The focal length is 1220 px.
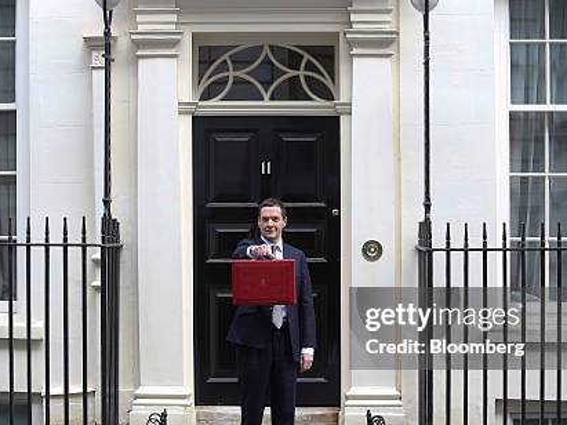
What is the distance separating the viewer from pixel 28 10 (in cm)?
975

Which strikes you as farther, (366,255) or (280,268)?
(366,255)

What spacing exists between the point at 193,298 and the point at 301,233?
38.9 inches

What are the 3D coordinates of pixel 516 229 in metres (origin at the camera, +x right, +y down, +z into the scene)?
(1.86, 0.14, 9.77)

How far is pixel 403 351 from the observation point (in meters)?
9.50

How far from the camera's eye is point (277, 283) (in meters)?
7.42

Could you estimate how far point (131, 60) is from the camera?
9552 millimetres

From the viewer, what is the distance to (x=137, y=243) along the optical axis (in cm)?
950

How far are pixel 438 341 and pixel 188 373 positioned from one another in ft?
6.46

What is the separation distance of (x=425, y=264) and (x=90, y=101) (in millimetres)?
2892

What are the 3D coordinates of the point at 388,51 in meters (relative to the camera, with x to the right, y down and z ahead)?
(0.81, -1.24, 9.45)

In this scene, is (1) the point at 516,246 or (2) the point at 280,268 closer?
(2) the point at 280,268

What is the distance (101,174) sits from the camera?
31.1 feet

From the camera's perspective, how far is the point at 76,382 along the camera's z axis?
378 inches

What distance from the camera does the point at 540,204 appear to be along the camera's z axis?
9794mm

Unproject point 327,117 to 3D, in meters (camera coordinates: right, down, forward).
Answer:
(0.35, -0.74, 9.63)

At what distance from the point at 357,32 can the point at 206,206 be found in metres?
1.79

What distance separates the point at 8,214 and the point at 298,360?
11.0 feet

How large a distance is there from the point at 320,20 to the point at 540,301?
9.06 feet

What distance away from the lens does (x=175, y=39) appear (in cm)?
942

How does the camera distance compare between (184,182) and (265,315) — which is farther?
(184,182)
